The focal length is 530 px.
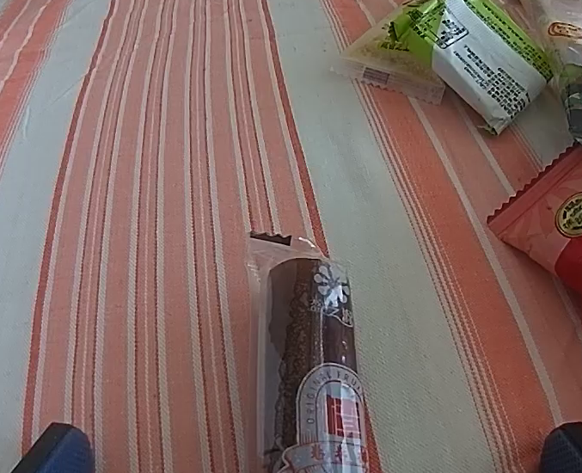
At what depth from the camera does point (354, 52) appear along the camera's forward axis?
0.198 metres

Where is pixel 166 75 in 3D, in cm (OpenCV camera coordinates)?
(-5.1, -6.6, 20.6)

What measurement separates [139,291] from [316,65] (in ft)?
0.387

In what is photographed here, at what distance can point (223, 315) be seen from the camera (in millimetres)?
133

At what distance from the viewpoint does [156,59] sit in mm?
215

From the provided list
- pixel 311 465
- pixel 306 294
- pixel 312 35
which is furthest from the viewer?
pixel 312 35

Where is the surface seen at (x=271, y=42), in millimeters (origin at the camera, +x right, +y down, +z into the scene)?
(-9, -84, 219)

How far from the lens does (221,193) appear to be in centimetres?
16.1

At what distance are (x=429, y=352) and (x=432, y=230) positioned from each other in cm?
3.9

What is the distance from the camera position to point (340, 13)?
23.6 cm

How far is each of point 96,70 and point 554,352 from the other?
0.206 m

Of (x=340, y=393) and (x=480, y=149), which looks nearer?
(x=340, y=393)

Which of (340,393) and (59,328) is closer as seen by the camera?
(340,393)

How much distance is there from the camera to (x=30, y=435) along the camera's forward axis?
112mm

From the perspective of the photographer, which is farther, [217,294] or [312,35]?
[312,35]

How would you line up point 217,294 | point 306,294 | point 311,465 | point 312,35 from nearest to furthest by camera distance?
point 311,465 < point 306,294 < point 217,294 < point 312,35

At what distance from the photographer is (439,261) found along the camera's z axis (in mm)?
141

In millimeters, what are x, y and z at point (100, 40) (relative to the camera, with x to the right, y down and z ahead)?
(-92, -95, 233)

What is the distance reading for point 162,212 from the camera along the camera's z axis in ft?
0.514

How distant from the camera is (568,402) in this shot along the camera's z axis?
0.367ft

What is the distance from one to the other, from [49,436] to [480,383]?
9.8cm

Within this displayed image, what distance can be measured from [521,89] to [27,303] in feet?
0.586

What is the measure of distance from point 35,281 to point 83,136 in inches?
2.57
